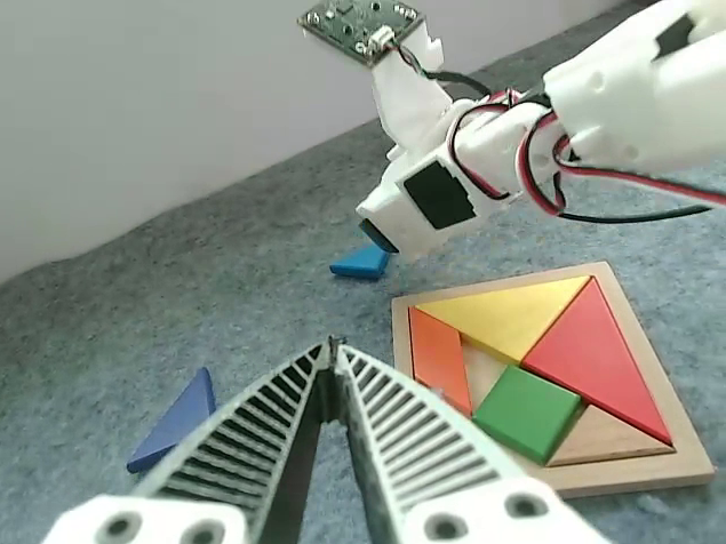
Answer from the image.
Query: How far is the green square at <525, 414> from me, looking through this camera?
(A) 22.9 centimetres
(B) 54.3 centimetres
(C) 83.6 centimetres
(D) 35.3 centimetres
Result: A
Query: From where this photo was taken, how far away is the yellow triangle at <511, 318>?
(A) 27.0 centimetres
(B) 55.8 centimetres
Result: A
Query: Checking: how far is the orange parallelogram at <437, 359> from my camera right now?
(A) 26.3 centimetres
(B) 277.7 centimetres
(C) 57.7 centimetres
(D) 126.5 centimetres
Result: A
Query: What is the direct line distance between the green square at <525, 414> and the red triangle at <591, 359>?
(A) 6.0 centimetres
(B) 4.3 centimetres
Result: B
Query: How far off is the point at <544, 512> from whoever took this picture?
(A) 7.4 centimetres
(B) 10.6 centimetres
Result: A
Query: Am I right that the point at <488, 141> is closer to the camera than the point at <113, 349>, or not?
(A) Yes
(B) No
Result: A
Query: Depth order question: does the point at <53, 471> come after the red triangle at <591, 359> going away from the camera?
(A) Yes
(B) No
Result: A
